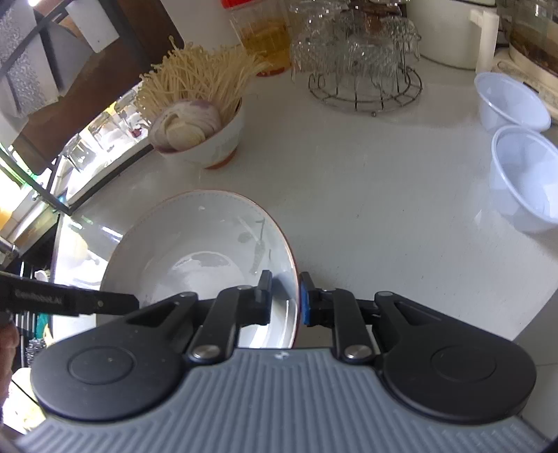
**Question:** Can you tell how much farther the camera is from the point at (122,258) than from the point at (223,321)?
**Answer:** 118 millimetres

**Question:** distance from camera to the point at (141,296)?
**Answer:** 191 millimetres

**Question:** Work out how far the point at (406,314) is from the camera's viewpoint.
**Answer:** 75 millimetres

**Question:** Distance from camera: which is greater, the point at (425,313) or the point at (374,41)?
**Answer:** the point at (374,41)

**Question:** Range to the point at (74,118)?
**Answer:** 307 millimetres

